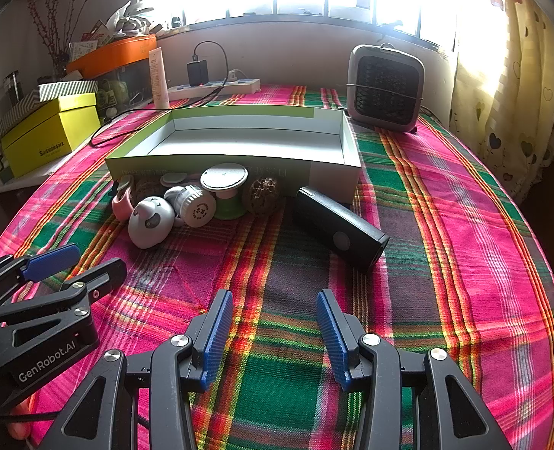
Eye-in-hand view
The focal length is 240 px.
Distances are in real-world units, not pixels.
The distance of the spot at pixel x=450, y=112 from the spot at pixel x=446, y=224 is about 623 millimetres.
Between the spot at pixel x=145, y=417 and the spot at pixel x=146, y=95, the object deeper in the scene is the spot at pixel x=146, y=95.
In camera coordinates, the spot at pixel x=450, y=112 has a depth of 513 millimetres.
